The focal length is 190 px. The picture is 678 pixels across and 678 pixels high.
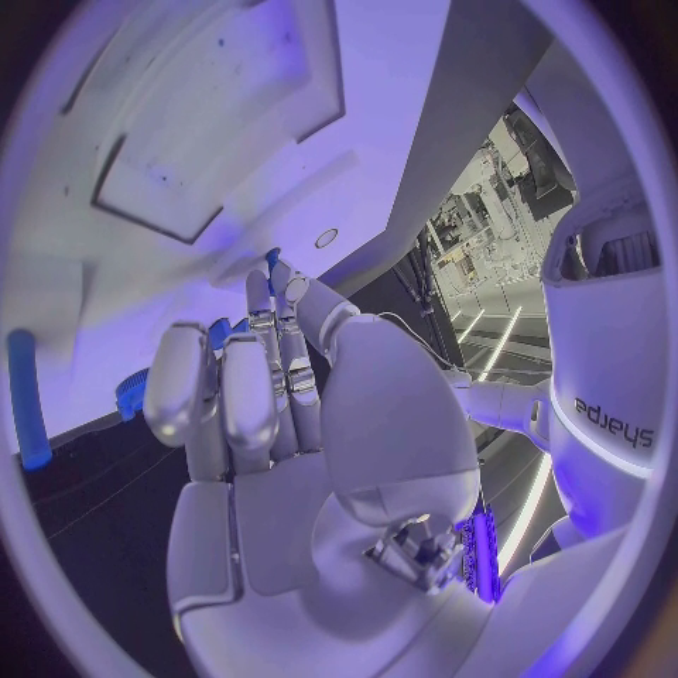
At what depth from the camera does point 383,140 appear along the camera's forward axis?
8.8 cm

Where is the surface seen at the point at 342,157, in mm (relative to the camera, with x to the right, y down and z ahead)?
(6, -79, 86)

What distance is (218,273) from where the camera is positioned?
0.343ft

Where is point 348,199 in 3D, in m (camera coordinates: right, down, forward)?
(0.012, -0.082, 0.126)

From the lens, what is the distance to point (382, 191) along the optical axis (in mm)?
143

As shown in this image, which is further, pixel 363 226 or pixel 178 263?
pixel 363 226

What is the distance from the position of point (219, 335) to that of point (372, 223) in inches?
7.22

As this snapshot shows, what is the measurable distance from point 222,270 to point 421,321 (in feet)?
2.276

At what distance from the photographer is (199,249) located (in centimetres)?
7.9

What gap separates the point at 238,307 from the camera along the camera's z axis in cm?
16.4

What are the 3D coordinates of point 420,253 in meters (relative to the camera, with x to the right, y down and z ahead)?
(0.341, -0.263, 0.666)

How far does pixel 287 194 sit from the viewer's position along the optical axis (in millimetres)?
86

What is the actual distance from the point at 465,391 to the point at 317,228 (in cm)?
48.1

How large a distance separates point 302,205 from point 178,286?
0.274 feet

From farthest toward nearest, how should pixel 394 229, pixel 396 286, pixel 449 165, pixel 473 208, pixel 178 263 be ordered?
pixel 473 208 → pixel 396 286 → pixel 394 229 → pixel 449 165 → pixel 178 263

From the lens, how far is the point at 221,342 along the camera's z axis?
153 millimetres

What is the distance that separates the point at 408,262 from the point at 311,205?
702mm

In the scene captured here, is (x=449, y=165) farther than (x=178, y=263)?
Yes

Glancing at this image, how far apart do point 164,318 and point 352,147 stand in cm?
14.6

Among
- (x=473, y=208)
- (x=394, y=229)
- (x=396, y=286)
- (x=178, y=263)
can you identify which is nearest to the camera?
(x=178, y=263)

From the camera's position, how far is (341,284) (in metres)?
0.395

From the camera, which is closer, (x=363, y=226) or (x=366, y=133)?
(x=366, y=133)

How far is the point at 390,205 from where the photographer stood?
0.182 meters
